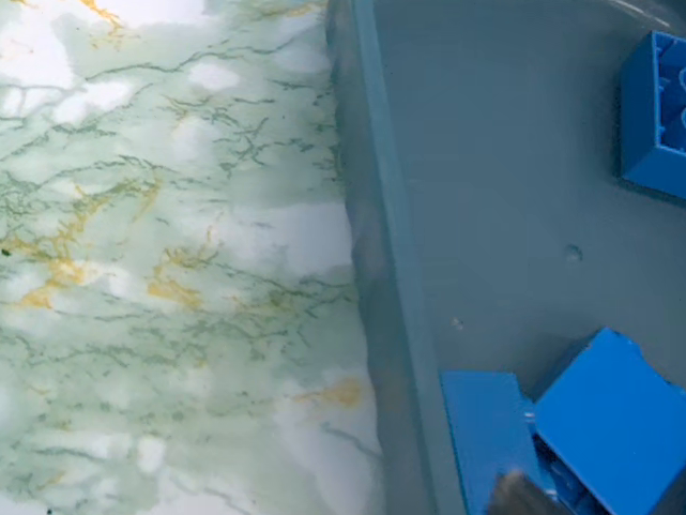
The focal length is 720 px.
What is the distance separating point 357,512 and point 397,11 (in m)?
0.168

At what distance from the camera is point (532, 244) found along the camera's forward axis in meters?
0.265

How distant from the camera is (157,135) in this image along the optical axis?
0.797 ft

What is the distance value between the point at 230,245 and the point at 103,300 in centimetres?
4.4

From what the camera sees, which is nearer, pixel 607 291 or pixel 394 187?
pixel 394 187

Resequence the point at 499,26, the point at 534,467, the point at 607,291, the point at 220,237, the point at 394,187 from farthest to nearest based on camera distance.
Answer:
1. the point at 499,26
2. the point at 607,291
3. the point at 220,237
4. the point at 534,467
5. the point at 394,187

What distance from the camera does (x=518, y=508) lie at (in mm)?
105

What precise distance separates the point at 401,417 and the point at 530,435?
0.037 m

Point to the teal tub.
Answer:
(366, 126)

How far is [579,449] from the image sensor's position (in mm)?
227

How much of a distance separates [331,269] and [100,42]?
0.368 ft

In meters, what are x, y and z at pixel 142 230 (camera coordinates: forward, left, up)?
(0.228, 0.063, 0.008)

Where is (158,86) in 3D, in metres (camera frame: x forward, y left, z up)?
(0.249, 0.065, 0.057)

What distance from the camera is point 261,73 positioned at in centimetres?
26.3

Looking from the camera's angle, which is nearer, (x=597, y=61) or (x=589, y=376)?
(x=589, y=376)

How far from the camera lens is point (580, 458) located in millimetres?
226

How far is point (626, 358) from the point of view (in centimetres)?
24.1

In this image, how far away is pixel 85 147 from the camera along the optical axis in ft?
0.764
